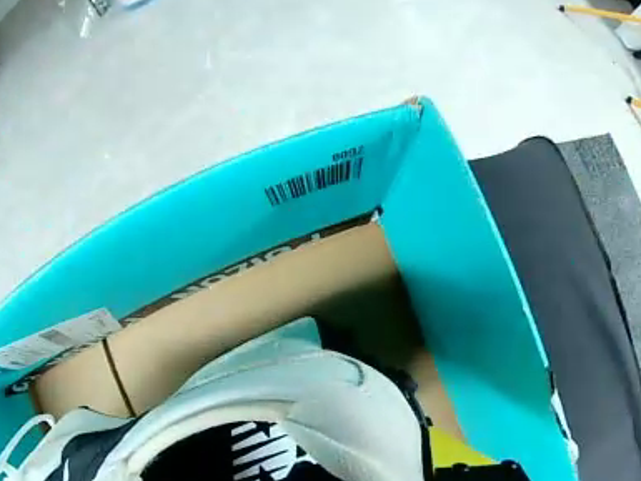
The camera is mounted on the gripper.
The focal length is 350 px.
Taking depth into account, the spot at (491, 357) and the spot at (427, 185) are 8.0 cm apart.
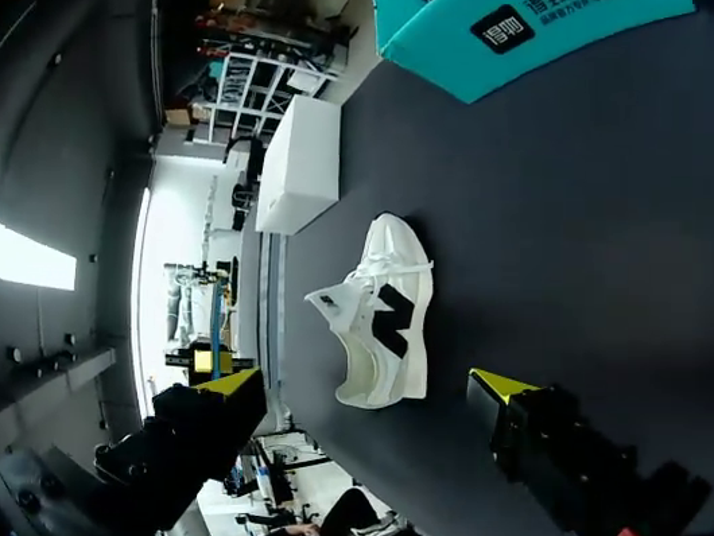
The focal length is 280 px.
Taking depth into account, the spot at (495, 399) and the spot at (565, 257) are 22.1 cm apart.
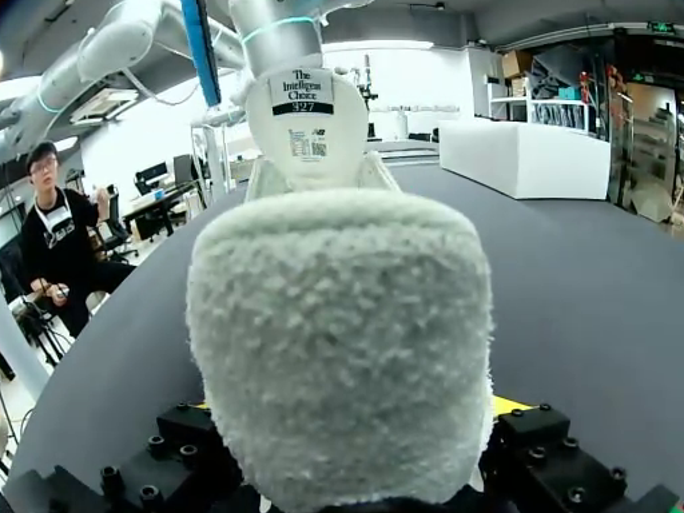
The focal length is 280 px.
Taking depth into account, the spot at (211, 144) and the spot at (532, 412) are 223.2 cm apart.
